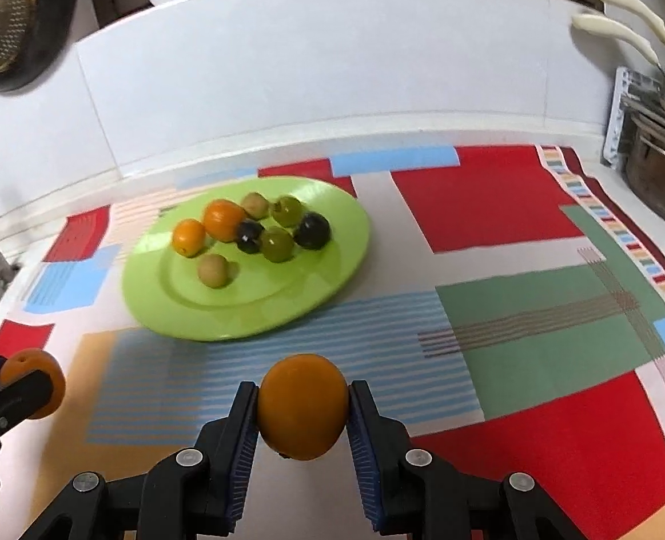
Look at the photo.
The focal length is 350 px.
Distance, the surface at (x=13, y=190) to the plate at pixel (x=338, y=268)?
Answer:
52.1 centimetres
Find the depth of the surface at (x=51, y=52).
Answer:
25.6 centimetres
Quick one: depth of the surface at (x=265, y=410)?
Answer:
9.6 centimetres
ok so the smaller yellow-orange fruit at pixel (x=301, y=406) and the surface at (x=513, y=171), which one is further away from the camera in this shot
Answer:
the surface at (x=513, y=171)
